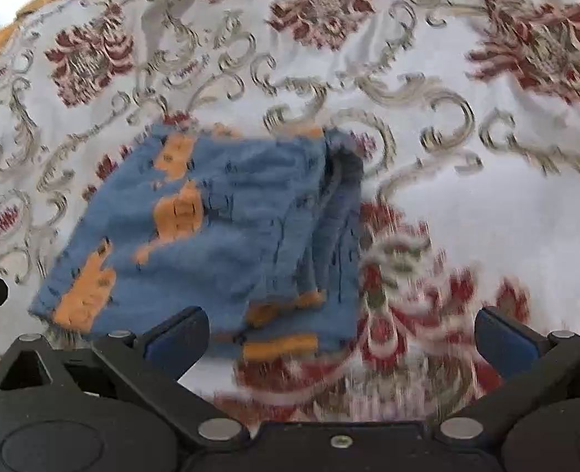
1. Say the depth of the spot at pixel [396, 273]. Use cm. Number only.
21.2
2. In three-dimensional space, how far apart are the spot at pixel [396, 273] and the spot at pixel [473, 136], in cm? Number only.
12.5
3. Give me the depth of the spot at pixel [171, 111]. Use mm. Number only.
457
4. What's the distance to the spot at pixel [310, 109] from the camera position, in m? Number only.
0.353
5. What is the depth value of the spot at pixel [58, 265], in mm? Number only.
281
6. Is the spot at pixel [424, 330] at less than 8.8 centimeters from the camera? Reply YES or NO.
NO
